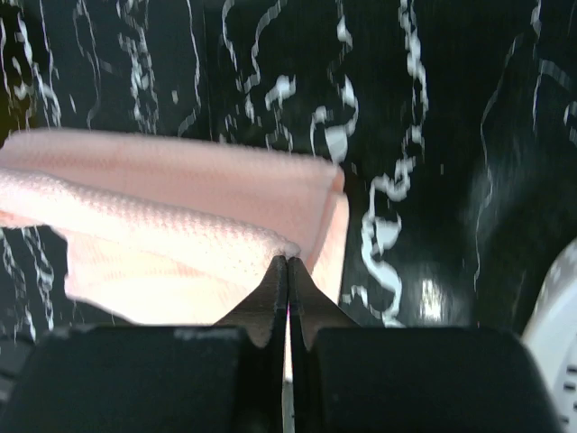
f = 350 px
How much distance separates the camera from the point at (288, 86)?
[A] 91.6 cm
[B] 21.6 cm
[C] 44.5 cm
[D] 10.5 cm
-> [B]
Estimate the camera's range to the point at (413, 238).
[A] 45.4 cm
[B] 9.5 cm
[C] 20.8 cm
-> [C]
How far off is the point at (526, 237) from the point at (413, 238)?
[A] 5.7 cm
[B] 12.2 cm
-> [A]
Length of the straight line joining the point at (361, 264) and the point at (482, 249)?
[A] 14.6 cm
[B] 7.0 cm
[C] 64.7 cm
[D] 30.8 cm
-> [B]
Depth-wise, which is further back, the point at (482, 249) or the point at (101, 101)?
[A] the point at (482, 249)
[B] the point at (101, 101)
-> [B]
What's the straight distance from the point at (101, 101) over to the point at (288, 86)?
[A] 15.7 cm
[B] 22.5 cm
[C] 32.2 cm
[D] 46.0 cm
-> [A]
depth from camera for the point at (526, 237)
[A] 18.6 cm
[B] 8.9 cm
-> [A]
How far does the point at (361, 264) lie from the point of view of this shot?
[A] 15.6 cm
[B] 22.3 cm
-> [B]
